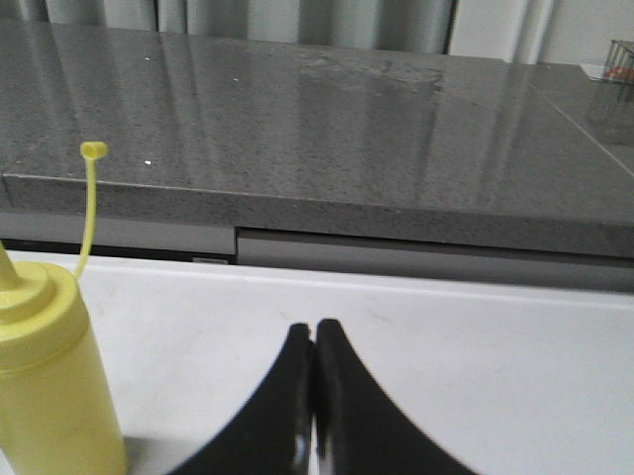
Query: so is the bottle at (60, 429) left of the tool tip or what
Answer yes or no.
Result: Yes
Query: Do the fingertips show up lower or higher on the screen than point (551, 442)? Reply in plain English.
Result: In the camera image, the fingertips appear higher than point (551, 442).
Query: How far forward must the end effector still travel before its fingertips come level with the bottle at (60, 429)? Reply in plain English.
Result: Approx. 111 millimeters.
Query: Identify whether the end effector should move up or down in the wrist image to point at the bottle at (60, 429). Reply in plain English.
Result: Looks like down.
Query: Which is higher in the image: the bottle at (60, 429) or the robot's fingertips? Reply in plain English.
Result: The robot's fingertips are higher in the image.
